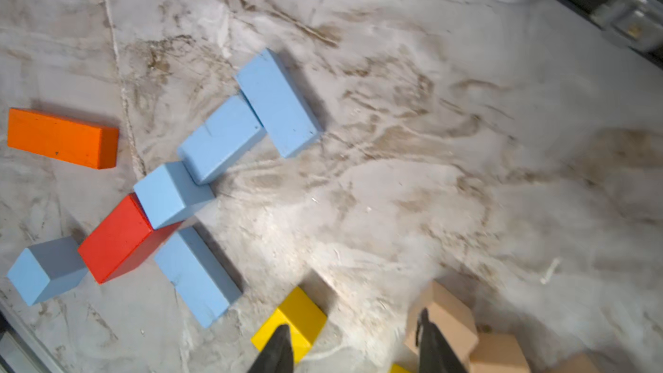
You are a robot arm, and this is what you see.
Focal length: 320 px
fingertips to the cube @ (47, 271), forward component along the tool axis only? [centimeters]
About 10.5 cm

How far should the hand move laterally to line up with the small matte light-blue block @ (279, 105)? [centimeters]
Left by 5.0 cm

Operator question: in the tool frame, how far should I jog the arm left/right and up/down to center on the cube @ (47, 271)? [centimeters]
Left by 22.2 cm, down by 7.9 cm

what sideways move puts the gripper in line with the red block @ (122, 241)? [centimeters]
Left by 15.7 cm

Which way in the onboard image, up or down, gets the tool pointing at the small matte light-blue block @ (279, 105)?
Up

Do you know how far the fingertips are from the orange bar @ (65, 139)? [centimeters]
About 26.5 cm

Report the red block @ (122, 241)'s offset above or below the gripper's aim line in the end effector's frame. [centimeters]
Down by 5.1 cm

